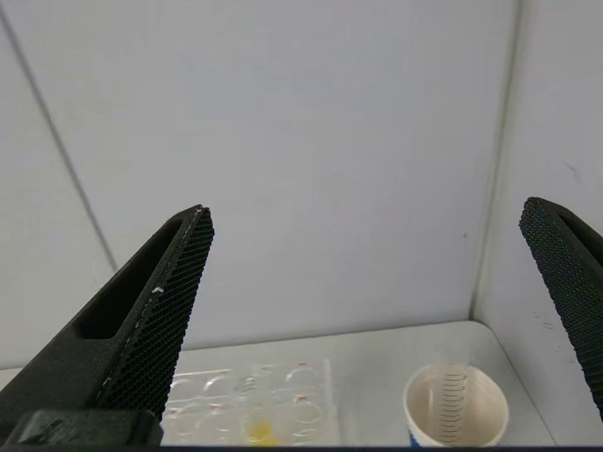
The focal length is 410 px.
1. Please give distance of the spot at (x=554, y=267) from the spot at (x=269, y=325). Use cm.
42.1cm
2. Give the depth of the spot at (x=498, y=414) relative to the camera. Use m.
0.290m
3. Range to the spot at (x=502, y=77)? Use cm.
35.3cm
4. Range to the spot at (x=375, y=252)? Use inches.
17.5in
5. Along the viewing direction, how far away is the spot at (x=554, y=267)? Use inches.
4.0in
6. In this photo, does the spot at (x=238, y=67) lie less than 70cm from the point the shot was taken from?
Yes
